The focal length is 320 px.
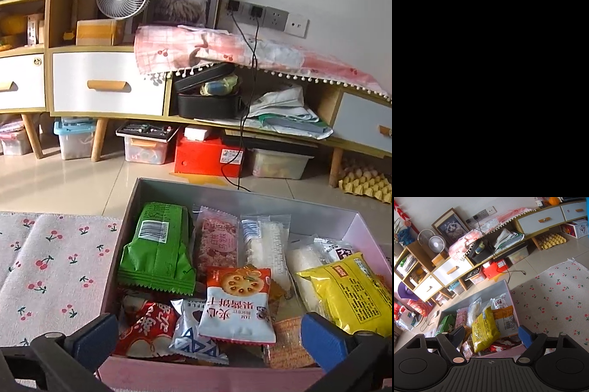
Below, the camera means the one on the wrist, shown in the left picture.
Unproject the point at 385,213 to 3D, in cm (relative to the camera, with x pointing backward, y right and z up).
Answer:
(-106.1, 71.4, -4.5)

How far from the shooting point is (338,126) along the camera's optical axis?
38.25 inches

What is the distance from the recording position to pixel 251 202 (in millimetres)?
327

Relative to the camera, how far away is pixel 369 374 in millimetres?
67

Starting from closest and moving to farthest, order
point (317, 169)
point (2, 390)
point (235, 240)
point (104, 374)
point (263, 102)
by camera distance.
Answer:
point (2, 390), point (104, 374), point (235, 240), point (263, 102), point (317, 169)

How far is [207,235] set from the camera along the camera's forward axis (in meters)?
0.282

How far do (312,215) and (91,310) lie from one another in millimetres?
246

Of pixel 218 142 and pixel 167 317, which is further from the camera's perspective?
pixel 218 142

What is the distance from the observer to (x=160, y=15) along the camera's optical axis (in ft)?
3.322

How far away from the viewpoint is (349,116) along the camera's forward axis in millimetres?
950

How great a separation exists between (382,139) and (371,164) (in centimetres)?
35.0

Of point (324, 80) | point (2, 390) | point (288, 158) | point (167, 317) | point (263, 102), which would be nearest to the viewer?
point (2, 390)

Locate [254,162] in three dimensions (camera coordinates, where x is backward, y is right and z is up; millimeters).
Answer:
(-1103, 199, 118)

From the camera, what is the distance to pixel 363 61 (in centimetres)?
108.2

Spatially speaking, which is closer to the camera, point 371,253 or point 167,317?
point 167,317

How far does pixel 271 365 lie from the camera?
18.2 cm

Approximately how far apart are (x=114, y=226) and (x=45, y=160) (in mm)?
895

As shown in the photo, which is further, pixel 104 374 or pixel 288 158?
pixel 288 158

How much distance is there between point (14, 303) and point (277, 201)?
270 millimetres

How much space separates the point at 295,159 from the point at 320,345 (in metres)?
1.037

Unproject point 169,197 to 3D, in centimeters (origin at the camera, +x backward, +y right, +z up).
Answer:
(-32.1, -2.6, -0.1)

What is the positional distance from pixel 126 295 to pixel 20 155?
1.082m

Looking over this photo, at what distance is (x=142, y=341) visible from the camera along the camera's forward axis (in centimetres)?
18.5
